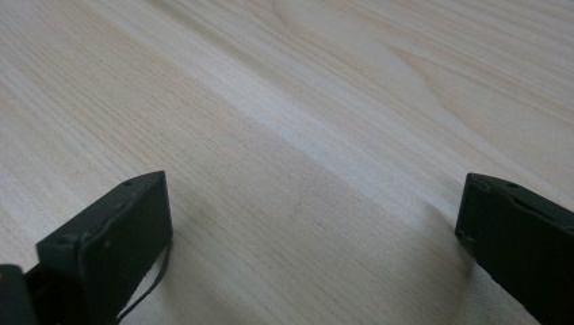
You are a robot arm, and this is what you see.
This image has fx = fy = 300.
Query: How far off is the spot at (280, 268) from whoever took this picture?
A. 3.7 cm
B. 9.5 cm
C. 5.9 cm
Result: B
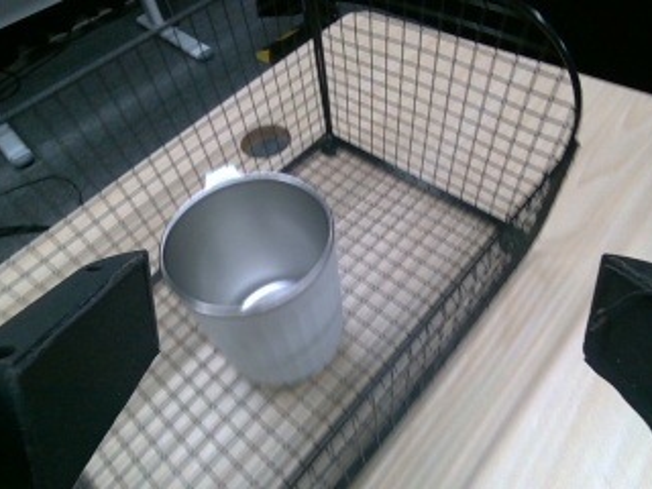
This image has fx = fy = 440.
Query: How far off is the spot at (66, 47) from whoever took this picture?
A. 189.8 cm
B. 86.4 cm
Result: A
